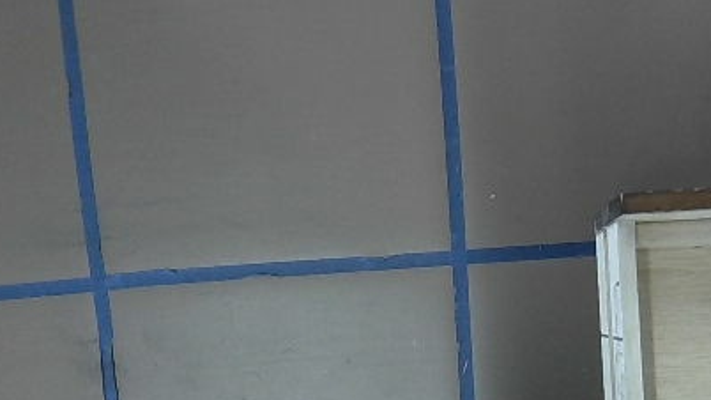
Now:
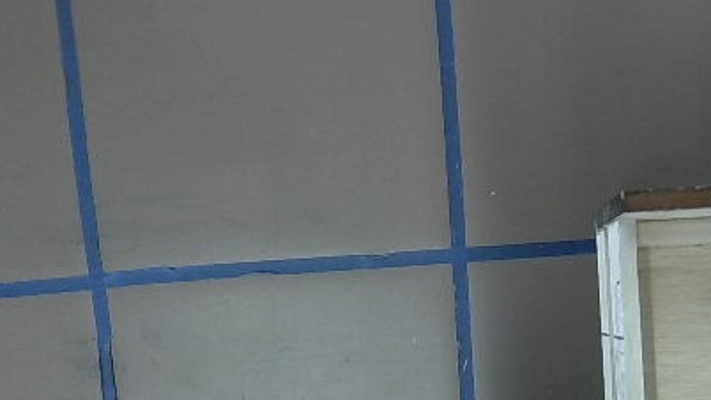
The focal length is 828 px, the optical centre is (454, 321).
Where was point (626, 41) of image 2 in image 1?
[626, 44]
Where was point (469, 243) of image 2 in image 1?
[469, 245]
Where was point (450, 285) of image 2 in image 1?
[450, 287]
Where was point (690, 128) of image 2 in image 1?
[689, 130]
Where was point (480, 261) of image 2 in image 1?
[480, 263]
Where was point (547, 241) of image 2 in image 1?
[547, 243]
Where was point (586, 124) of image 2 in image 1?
[585, 127]
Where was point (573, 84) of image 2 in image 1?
[573, 86]
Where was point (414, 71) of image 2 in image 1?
[415, 74]
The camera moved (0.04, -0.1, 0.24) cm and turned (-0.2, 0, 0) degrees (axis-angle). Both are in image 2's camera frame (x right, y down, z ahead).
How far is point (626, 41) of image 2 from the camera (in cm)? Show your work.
Match in image 1: (626, 44)
Lens distortion: small
With the camera's turn undone = (626, 44) rotated by (0.2, 0, 0) degrees = (626, 41)
Parallax in x = 626 - 626 = 0 px, too small to triangulate
Depth by eye ≈ 52.6 cm
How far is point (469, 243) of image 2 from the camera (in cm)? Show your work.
Match in image 1: (469, 245)
Lens distortion: small
With the camera's turn undone = (469, 245) rotated by (0.2, 0, 0) degrees = (469, 242)
Parallax in y = 242 - 243 = -1 px, too small to triangulate
Depth by eye ≈ 54.2 cm
